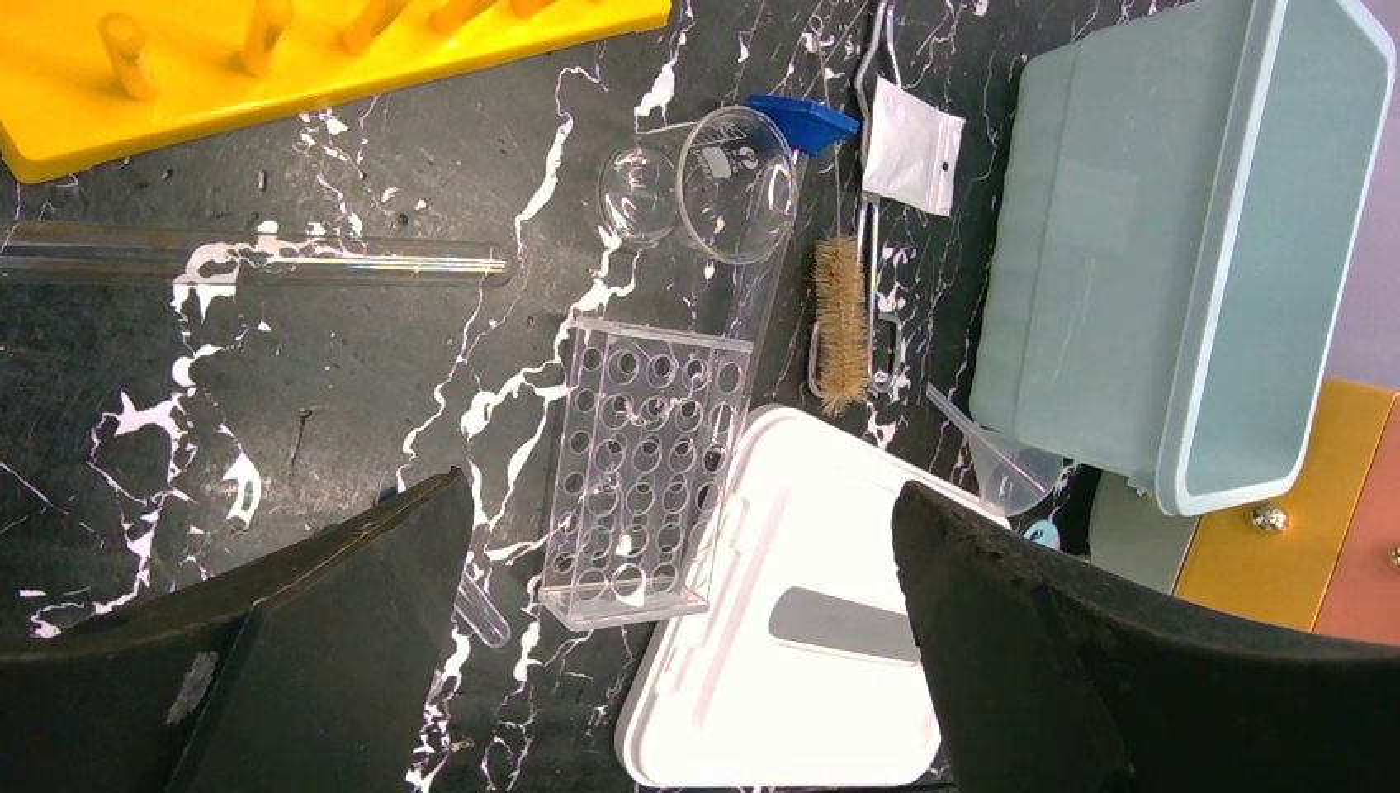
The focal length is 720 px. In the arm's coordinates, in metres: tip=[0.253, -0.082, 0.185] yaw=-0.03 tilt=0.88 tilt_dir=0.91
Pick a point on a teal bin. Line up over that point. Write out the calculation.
Teal bin: pixel (1202, 116)
Spot straight below the gripper: (431, 377)
Error right in the picture ≈ 0.353 m
Error up in the picture ≈ 0.120 m
Picture right, in the arm's axes = (cos(yaw), sin(yaw)) = (cos(-0.03), sin(-0.03)) = (1.000, -0.030)
Picture up, in the arm's axes = (-sin(yaw), cos(yaw)) = (0.030, 1.000)
Move = error right · picture right + error up · picture up = 0.353 · (1.000, -0.030) + 0.120 · (0.030, 1.000) = (0.357, 0.109) m
Goal = tip + move = (0.253, -0.082) + (0.357, 0.109) = (0.610, 0.027) m
Length of the move = √(0.357² + 0.109²) = 0.373 m
Already lined up (within 0.02 m)? 0.373 ≥ 0.02, so no
